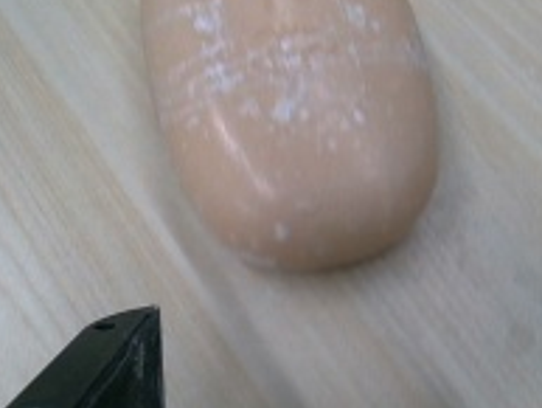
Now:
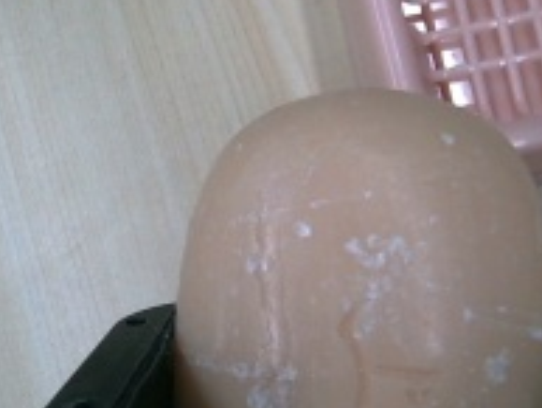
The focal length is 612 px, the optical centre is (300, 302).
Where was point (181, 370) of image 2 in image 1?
on the gripper
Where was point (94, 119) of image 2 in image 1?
out of view
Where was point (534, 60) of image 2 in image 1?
out of view
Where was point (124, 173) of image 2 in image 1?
out of view
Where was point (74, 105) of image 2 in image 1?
out of view
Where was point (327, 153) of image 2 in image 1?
out of view
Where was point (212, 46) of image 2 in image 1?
out of view
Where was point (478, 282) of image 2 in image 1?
out of view
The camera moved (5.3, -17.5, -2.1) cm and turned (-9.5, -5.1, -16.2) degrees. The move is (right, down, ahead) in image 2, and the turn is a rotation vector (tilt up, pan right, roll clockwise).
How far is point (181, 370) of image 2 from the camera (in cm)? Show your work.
Same point in image 1: it moves with the camera, so can't triangulate
Estimated depth ≈ 8.1 cm
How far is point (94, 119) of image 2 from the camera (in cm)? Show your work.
Same point in image 1: out of view, so can't triangulate
Estimated depth ≈ 16.5 cm
